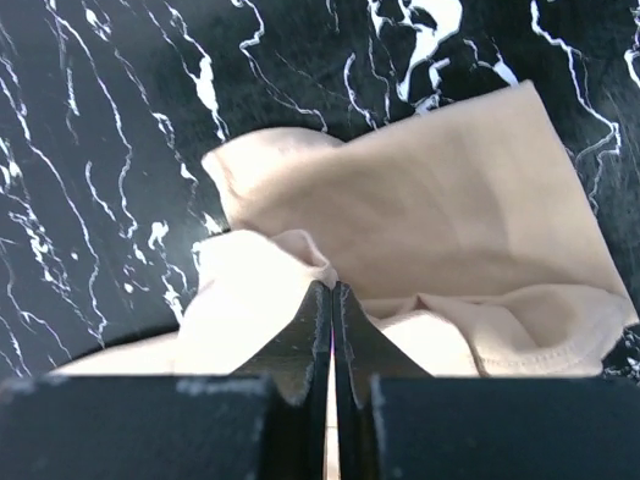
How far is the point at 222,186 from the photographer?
0.845 feet

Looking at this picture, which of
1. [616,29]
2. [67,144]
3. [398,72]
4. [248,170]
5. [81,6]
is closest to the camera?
[616,29]

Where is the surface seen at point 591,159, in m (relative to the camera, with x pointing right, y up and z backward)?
(0.120, 0.036, -0.205)

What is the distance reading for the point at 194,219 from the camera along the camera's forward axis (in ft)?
0.971

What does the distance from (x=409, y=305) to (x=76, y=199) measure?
0.236 m

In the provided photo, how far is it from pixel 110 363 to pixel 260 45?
0.782 feet

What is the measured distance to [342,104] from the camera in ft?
0.786

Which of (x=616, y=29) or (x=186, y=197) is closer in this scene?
(x=616, y=29)

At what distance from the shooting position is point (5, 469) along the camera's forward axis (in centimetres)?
3.2

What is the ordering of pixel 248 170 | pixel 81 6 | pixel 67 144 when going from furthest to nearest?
pixel 67 144, pixel 81 6, pixel 248 170

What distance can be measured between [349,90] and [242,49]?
0.207 ft

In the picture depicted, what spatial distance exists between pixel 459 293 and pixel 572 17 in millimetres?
130

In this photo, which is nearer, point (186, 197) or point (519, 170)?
point (519, 170)

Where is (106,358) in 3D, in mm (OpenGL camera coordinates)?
(-151, -84, -344)

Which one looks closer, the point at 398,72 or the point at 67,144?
the point at 398,72

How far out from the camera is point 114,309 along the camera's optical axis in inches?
13.72

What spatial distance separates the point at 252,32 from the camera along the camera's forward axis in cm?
24.5

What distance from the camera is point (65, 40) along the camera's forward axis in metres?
0.291

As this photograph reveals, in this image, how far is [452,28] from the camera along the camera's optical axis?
21.0cm

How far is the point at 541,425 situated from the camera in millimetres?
32

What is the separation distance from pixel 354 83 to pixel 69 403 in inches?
8.71

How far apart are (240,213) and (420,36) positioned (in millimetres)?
126

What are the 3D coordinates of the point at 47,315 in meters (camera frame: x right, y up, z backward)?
(-0.213, -0.059, -0.378)
